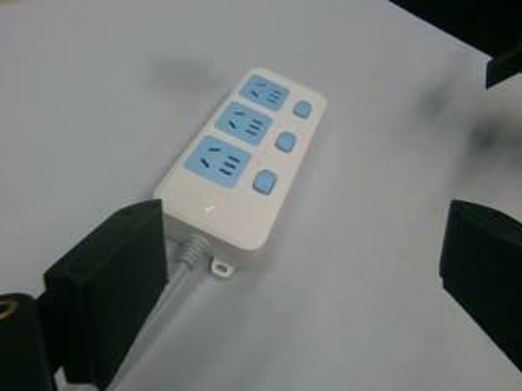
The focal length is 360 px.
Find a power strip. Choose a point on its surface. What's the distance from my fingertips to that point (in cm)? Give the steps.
Where the fingertips would meet: at (302, 219), depth ≈ 11.4 cm
Power strip: at (222, 189), depth ≈ 21.6 cm
Ahead = object depth - fingertip depth = 21.6 - 11.4 = 10.2 cm
Right of the fingertips ≈ -4.0 cm
Down from the fingertips ≈ -1.1 cm
Straight-line distance = √(ahead² + right² + down²) = √(10.2² + (-4.0)² + (-1.1)²) = 11.0 cm
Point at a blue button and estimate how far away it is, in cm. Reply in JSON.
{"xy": [266, 178], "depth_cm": 22.9}
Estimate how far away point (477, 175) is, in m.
0.336
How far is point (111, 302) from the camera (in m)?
0.069
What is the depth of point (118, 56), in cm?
30.8
